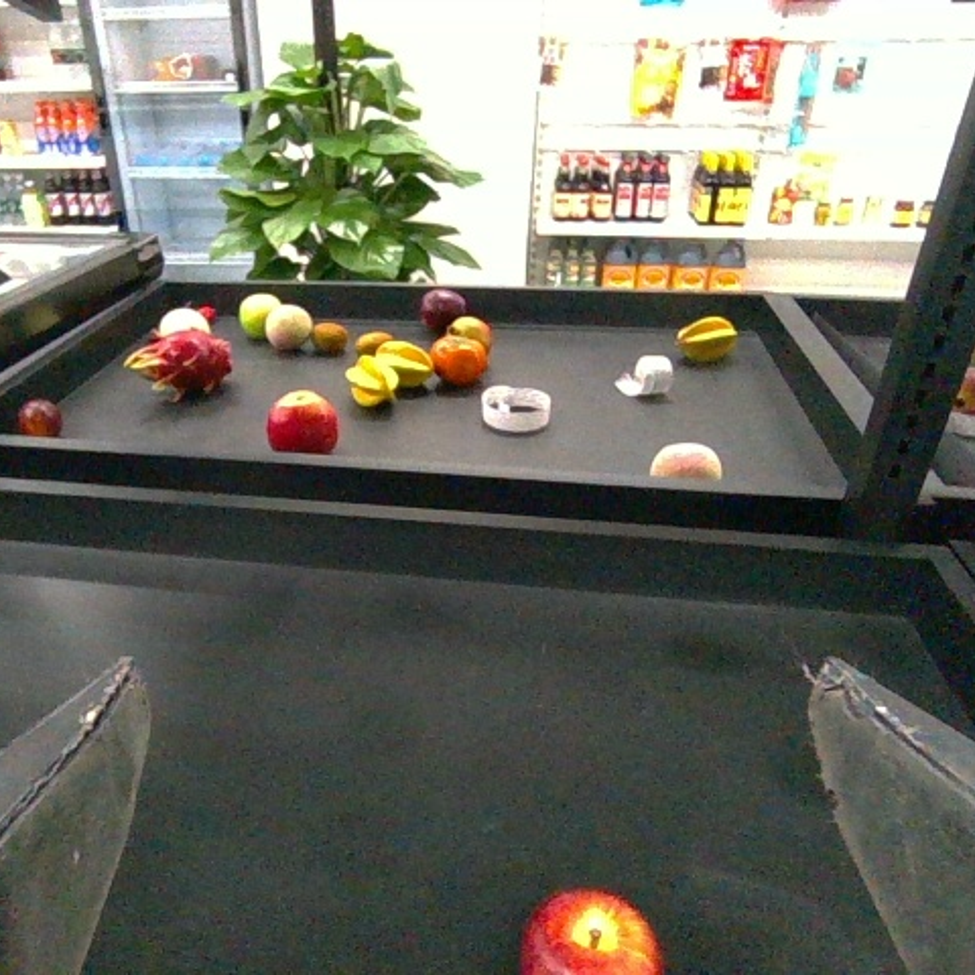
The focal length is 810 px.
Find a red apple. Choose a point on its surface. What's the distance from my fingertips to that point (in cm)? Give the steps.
Where the fingertips would meet: at (459, 679), depth ≈ 10.0 cm
Red apple: at (592, 937), depth ≈ 45.4 cm
Ahead = object depth − fingertip depth = 45.4 − 10.0 = 35.4 cm
Right of the fingertips ≈ 10.3 cm
Down from the fingertips ≈ 22.6 cm
Total distance = √(ahead² + right² + down²) = √(35.4² + 10.3² + 22.6²) = 43.2 cm
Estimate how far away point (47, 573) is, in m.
0.866
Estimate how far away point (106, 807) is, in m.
0.086
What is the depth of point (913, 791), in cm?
8.1
